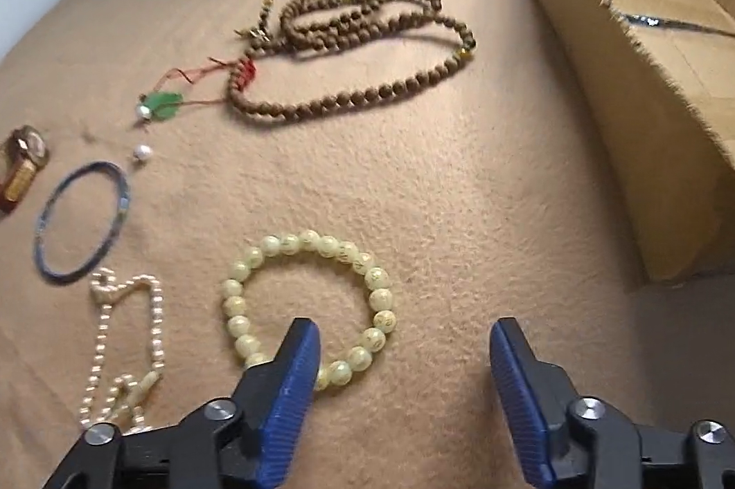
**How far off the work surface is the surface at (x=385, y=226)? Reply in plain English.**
It's 0.0 cm up.

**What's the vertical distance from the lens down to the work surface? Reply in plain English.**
The camera is at 13.5 cm.

